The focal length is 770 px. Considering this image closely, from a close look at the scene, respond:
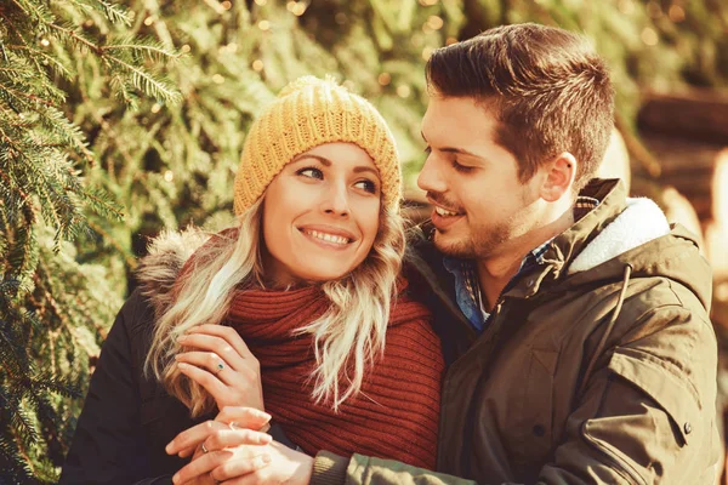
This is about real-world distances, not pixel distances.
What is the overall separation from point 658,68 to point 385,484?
18.2 feet

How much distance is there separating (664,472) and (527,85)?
131 centimetres

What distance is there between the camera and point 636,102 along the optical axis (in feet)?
19.8

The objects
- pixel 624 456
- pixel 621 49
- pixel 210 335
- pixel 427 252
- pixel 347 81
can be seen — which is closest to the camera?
pixel 624 456

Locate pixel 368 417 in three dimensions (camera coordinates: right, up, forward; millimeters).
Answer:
(14, -563, 2480)

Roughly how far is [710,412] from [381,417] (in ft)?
3.32

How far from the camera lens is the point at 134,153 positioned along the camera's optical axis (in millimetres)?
3238

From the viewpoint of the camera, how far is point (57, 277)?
8.83ft

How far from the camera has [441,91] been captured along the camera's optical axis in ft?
9.10

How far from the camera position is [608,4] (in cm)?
543

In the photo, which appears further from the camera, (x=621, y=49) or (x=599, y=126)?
(x=621, y=49)

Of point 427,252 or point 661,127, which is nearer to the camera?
point 427,252

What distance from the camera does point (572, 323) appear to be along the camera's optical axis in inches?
92.7

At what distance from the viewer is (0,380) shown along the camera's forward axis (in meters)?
2.31

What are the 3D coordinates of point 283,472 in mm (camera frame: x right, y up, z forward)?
(-230, -654, 2199)

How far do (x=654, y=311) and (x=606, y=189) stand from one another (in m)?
0.64

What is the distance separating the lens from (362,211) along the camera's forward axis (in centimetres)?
265

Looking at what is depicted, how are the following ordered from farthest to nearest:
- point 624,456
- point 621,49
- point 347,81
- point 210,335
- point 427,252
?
1. point 621,49
2. point 347,81
3. point 427,252
4. point 210,335
5. point 624,456

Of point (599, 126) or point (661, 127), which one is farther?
point (661, 127)

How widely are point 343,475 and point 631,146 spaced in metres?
3.73

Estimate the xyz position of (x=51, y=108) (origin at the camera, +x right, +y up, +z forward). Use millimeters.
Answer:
(-946, 406, 2340)

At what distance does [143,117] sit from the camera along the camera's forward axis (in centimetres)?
327

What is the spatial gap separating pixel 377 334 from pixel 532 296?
53 centimetres
